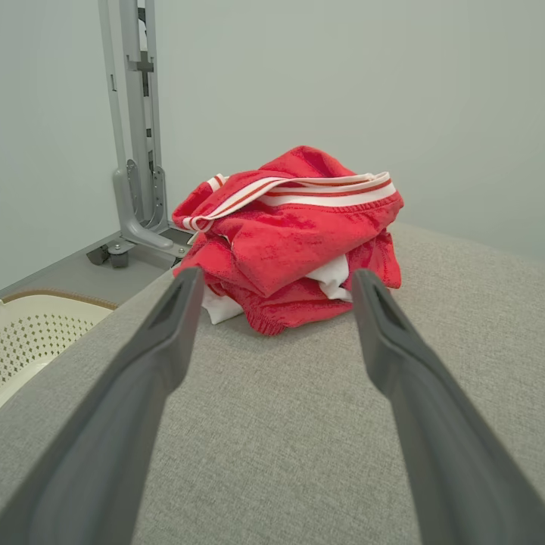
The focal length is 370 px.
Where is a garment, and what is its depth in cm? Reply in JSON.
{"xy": [293, 238], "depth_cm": 25.3}
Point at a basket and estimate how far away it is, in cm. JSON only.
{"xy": [1, 353], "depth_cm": 65.8}
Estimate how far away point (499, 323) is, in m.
0.312
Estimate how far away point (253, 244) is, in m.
0.250
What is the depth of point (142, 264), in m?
1.024
